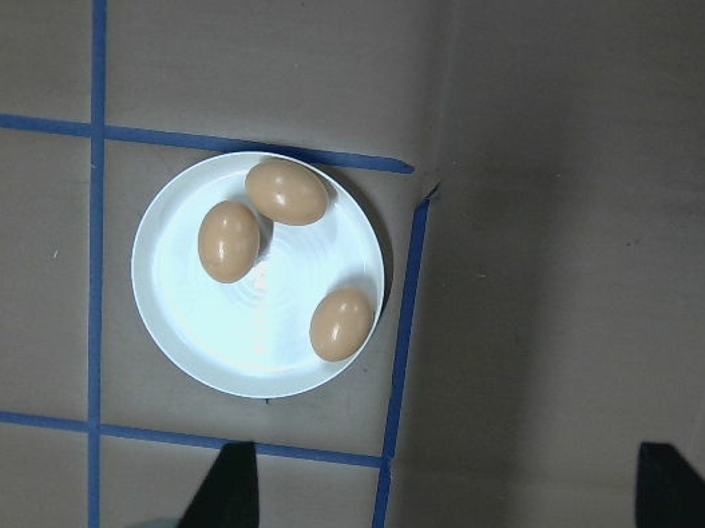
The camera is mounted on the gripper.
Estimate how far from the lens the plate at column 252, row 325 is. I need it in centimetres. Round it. 48 centimetres.
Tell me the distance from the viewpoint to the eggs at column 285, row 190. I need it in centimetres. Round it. 41 centimetres.
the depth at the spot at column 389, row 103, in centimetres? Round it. 43 centimetres.
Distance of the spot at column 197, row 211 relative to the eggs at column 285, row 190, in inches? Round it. 3 inches.
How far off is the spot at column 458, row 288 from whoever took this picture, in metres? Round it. 0.46 metres.
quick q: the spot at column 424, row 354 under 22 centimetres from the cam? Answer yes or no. No.
